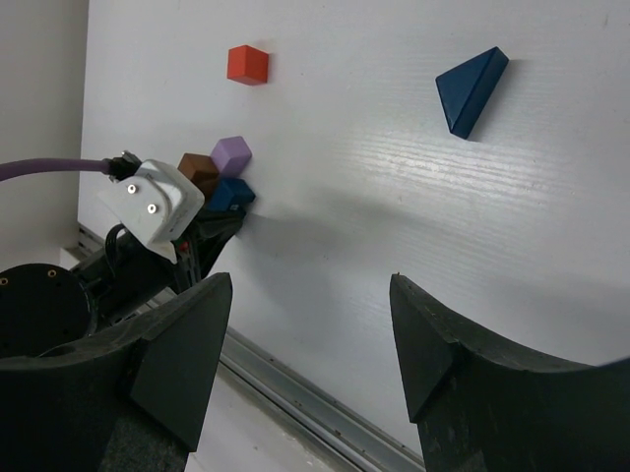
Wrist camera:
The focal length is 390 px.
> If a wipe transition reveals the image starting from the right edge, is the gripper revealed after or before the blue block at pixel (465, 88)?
after
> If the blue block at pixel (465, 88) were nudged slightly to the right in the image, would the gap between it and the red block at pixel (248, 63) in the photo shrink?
no
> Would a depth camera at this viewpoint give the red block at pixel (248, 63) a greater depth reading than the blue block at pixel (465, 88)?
yes
